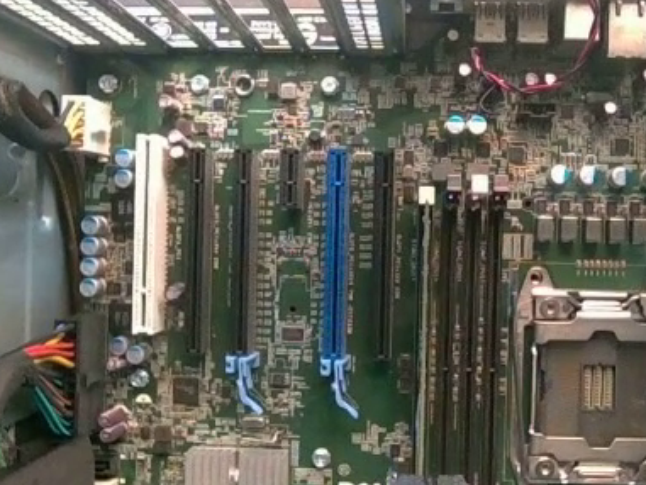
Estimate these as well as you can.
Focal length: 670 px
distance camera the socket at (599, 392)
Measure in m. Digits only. 0.282
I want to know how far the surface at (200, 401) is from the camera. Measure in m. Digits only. 0.309
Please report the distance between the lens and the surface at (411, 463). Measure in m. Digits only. 0.296
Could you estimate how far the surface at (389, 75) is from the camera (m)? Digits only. 0.297
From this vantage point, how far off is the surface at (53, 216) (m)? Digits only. 0.307
